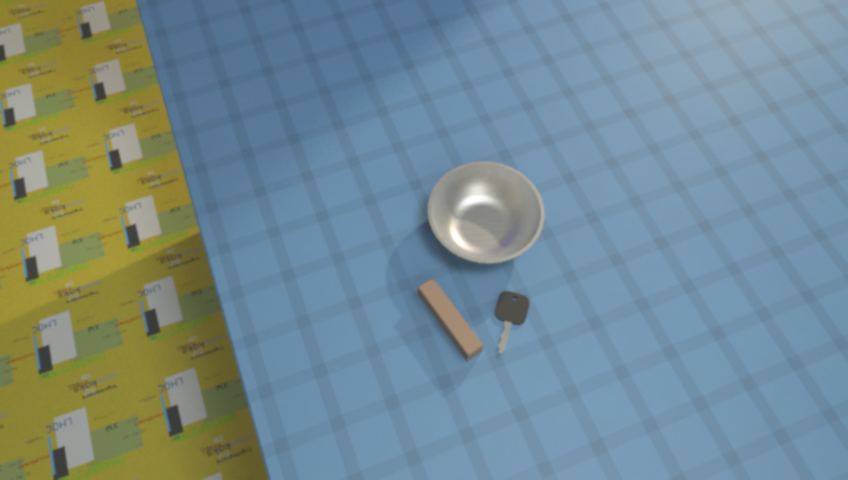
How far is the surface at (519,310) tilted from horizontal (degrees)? 0
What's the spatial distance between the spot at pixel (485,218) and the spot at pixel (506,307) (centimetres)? 8.7
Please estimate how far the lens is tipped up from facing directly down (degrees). 27
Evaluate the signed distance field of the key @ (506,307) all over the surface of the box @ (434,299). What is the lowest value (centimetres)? 1.4
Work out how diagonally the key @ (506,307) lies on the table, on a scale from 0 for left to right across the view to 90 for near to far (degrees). 73
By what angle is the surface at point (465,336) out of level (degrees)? 0
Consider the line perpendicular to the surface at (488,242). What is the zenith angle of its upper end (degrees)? 0
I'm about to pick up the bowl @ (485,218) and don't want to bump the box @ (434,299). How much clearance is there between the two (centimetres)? 2.6
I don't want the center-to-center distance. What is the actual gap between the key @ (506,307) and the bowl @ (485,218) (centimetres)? 2.5
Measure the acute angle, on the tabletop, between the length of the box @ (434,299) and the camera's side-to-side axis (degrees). 56
